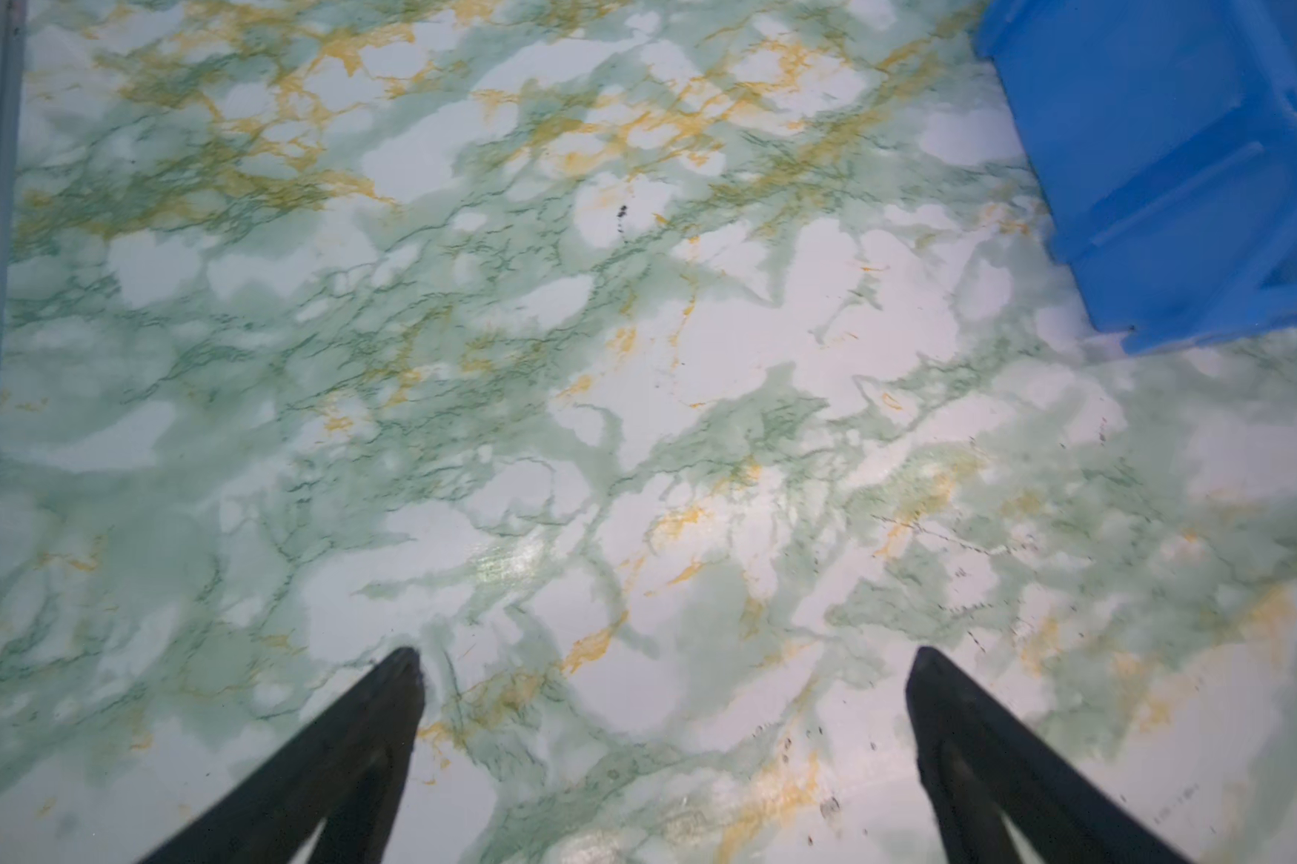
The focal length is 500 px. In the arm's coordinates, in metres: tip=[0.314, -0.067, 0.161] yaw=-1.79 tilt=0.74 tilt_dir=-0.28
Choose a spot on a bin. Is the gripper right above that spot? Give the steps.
Bin: at (1181, 168)
Where the gripper would land: (631, 596)
Offset right in the image ~ 0.240 m
Offset up in the image ~ 0.171 m
Image right, in the arm's axes = (cos(yaw), sin(yaw)) = (cos(-1.79), sin(-1.79)) = (-0.217, -0.976)
Image up, in the arm's axes = (-sin(yaw), cos(yaw)) = (0.976, -0.217)
Move = offset right * image right + offset up * image up = 0.240 * (-0.217, -0.976) + 0.171 * (0.976, -0.217) = (0.115, -0.271) m
Target = tip + move = (0.314, -0.067) + (0.115, -0.271) = (0.429, -0.338) m
Distance to move = sqrt(0.115**2 + (-0.271)**2) = 0.294 m
Lined up (within 0.02 m)? 0.294 >= 0.02, so no
